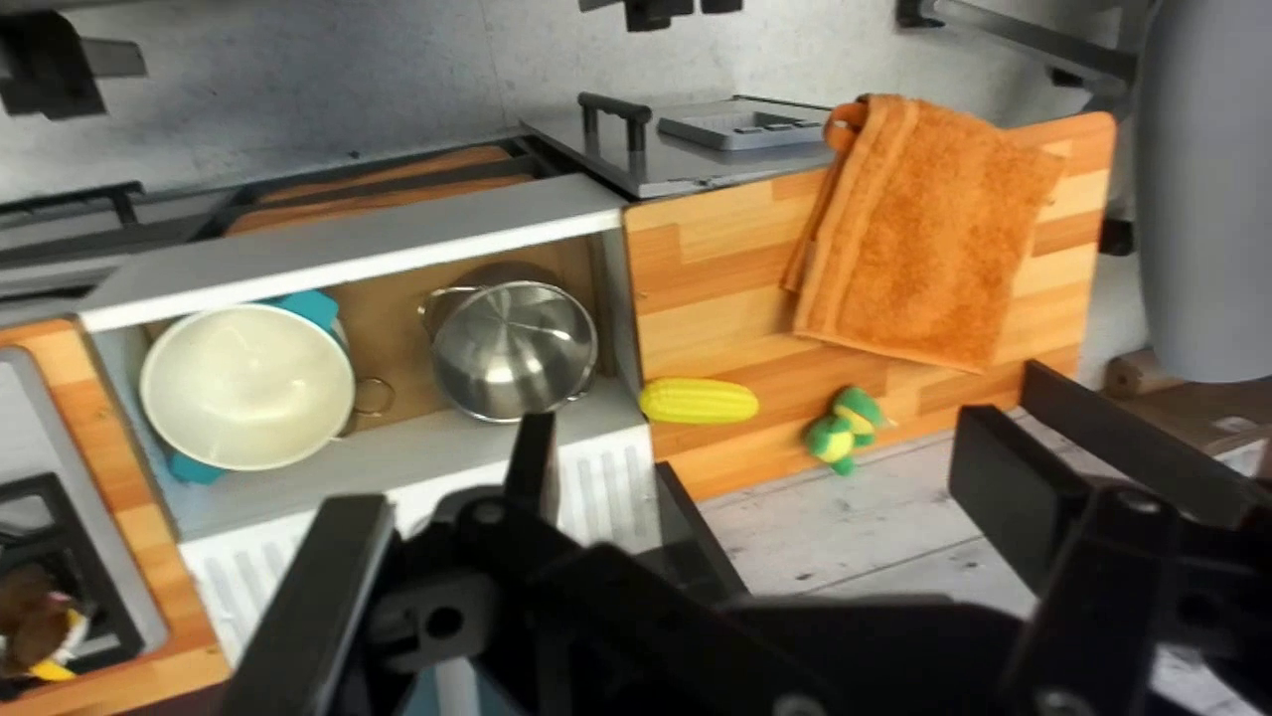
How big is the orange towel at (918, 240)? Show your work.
Real size ≈ 17.4 cm
Opposite edges: (887, 354), (955, 112)
Apparent size = sqrt((955 - 887)^2 + (354 - 112)^2) = 251 px
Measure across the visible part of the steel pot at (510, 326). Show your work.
Real size ≈ 11.7 cm
Opposite edges: (432, 362), (590, 317)
Apparent size = sqrt((590 - 432)^2 + (362 - 317)^2) = 164 px
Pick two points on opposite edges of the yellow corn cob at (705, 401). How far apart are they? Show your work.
Real size ≈ 8.8 cm
Opposite edges: (640, 401), (757, 401)
Apparent size = 757 - 640 = 117 px
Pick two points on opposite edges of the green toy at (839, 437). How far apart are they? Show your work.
Real size ≈ 6.3 cm
Opposite edges: (822, 461), (870, 397)
Apparent size = sqrt((870 - 822)^2 + (461 - 397)^2) = 80 px
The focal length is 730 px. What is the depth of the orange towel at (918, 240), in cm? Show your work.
Distance = focal length * real size / apparent size = 730 * 17.4 / 251 = 50.6 cm
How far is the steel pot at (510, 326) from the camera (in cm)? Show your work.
Distance = focal length * real size / apparent size = 730 * 11.7 / 164 = 52.1 cm
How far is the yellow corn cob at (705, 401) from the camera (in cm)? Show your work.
Distance = focal length * real size / apparent size = 730 * 8.8 / 117 = 54.9 cm
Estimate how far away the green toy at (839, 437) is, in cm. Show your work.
Distance = focal length * real size / apparent size = 730 * 6.3 / 80 = 57.5 cm
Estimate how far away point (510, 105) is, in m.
0.98
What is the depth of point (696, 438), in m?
0.56
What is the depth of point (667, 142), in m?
0.66
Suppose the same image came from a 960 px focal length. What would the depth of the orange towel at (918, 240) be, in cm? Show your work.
Distance = focal length * real size / apparent size = 960 * 17.4 / 251 = 66.5 cm
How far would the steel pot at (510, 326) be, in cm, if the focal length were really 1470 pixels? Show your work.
Distance = focal length * real size / apparent size = 1470 * 11.7 / 164 = 104.9 cm
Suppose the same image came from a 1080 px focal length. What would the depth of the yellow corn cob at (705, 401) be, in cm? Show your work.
Distance = focal length * real size / apparent size = 1080 * 8.8 / 117 = 81.2 cm
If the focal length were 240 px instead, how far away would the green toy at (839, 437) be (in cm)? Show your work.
Distance = focal length * real size / apparent size = 240 * 6.3 / 80 = 18.9 cm
